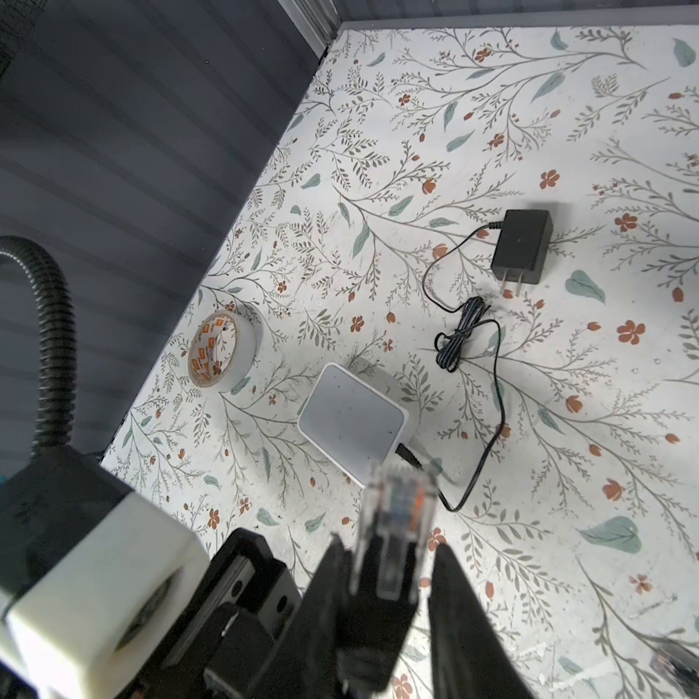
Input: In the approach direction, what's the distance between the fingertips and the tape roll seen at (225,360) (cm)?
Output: The tape roll seen at (225,360): 36.5 cm.
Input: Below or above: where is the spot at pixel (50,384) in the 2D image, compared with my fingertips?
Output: The spot at pixel (50,384) appears above the fingertips in the 2D image.
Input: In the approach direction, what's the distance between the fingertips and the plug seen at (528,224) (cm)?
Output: The plug seen at (528,224): 25.0 cm.
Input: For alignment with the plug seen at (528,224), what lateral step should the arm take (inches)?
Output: 4.4 in right or so.
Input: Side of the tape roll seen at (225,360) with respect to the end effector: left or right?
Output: It's left for the tape roll seen at (225,360).
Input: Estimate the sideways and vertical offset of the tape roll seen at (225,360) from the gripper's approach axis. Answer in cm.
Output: It's 19.8 cm left and 15.2 cm down in the gripper's frame.
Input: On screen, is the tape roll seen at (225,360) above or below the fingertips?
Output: The tape roll seen at (225,360) appears above the fingertips in the 2D image.
